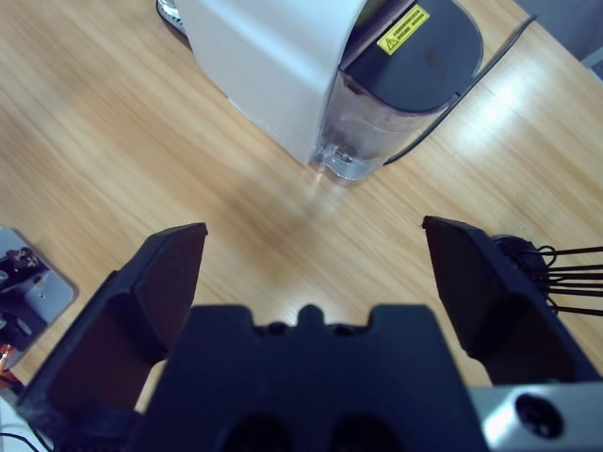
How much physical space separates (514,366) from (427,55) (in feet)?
0.635

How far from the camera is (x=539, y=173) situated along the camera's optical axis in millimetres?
375

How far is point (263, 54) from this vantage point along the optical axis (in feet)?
0.693

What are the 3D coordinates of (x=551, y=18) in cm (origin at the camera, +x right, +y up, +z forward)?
(125.5, 114.7, 137.0)

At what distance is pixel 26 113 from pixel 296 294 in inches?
14.79

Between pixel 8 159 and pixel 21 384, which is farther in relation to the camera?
pixel 8 159

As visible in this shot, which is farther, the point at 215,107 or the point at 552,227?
the point at 552,227

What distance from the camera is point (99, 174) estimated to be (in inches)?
12.29

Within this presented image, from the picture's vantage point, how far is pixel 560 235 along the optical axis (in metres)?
0.368

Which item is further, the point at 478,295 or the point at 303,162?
the point at 303,162

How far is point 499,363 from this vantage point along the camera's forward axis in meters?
0.078

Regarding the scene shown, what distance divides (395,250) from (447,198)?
99 millimetres

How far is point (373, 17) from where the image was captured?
0.184 meters

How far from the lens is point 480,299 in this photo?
0.267 ft

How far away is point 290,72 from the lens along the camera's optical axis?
0.206 metres

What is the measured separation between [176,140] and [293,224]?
0.552ft

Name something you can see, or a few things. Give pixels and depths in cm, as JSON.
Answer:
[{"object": "machine", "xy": [273, 56], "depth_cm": 20.4}]

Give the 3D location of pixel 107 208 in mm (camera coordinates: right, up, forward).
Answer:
(-224, 34, 309)
